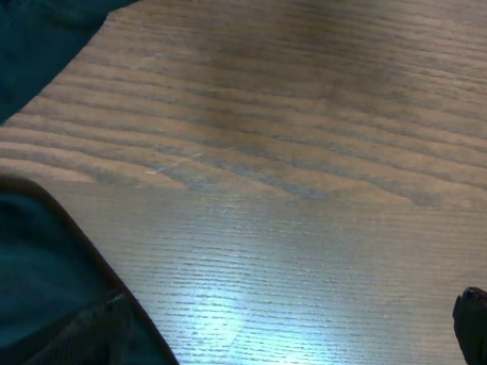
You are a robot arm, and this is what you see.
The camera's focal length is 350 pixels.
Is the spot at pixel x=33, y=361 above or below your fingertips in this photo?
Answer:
In the photo, the spot at pixel x=33, y=361 is below the fingertips.
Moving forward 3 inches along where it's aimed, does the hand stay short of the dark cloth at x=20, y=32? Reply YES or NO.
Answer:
YES
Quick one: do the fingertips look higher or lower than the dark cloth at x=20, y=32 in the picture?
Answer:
The fingertips are lower in the picture.
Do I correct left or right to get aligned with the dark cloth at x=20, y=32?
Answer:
From what I can see, left.
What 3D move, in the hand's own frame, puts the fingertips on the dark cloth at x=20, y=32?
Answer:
It's 6.6 inches to the left, 2.5 inches up and 6.3 inches forward.
